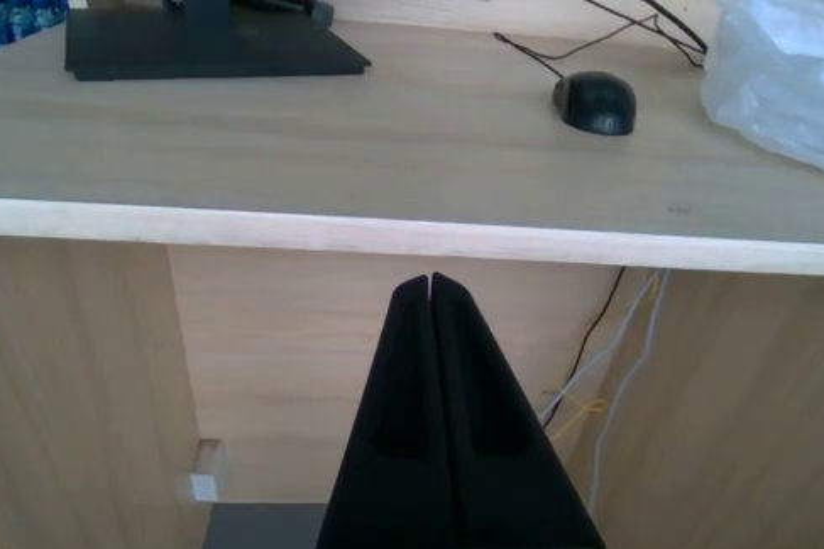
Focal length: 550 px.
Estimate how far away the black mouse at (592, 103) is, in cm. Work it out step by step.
True span ≈ 5.5 cm
Edges: (554, 103), (635, 103)
Apparent span = 635 - 554 = 81 px
Depth = focal length × true span / apparent span = 550 × 5.5 / 81 = 37.3 cm
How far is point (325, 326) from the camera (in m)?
0.92
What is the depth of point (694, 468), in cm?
77.5
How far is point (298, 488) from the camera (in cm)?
116.3
